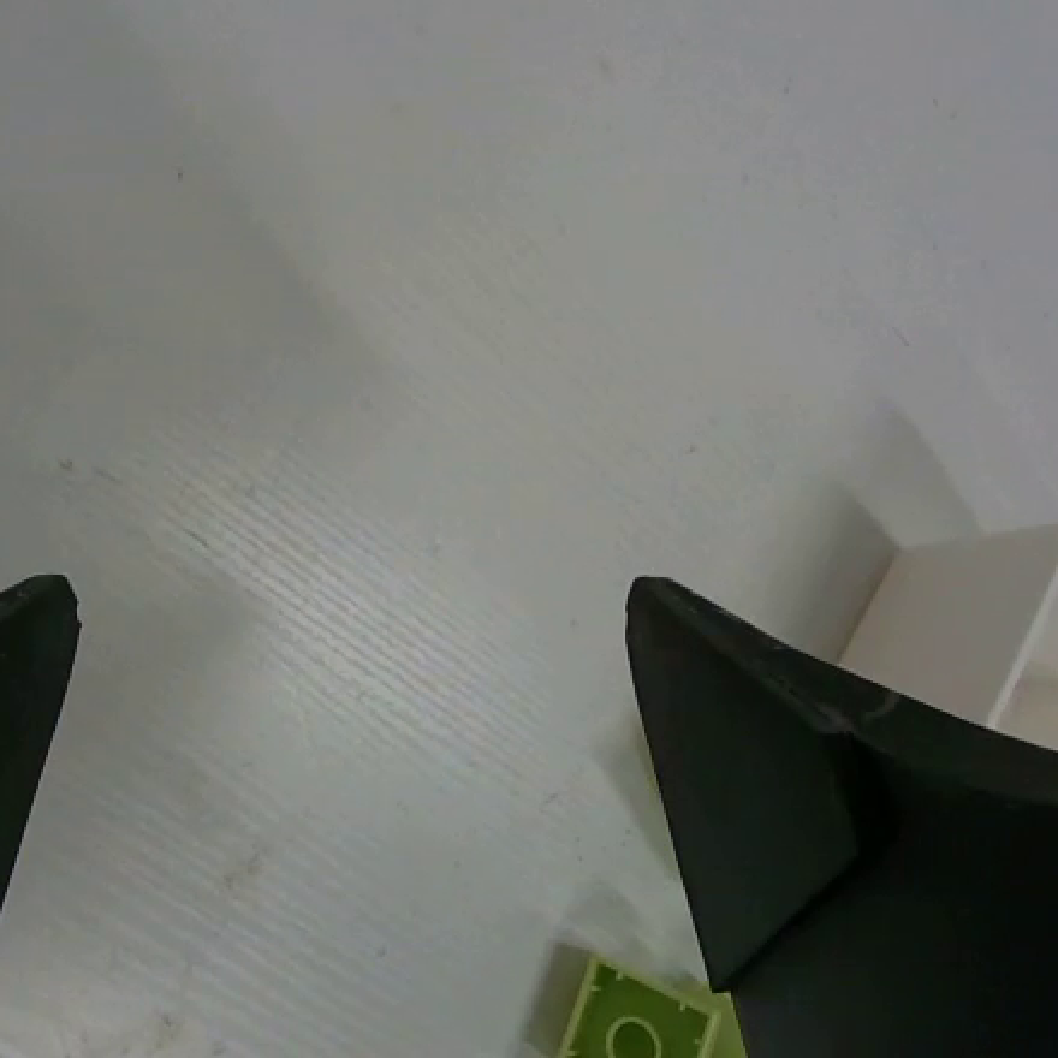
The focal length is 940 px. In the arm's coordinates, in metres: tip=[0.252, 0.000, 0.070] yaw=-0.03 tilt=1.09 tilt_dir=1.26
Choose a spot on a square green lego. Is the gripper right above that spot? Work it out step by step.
Square green lego: at (626, 1015)
Spot straight below the gripper: (228, 603)
Error right in the picture: about 0.101 m
Error up in the picture: about -0.104 m
Picture right, in the arm's axes = (cos(yaw), sin(yaw)) = (cos(-0.03), sin(-0.03)) = (1.000, -0.030)
Picture up, in the arm's axes = (-sin(yaw), cos(yaw)) = (0.030, 1.000)
Move = error right * picture right + error up * picture up = 0.101 * (1.000, -0.030) + (-0.104) * (0.030, 1.000) = (0.098, -0.107) m
New position = tip + move = (0.252, 0.000) + (0.098, -0.107) = (0.350, -0.107) m
Length of the move = sqrt(0.098^2 + (-0.107)^2) = 0.145 m
Lined up (within 0.02 m)? 0.145 >= 0.02, so no
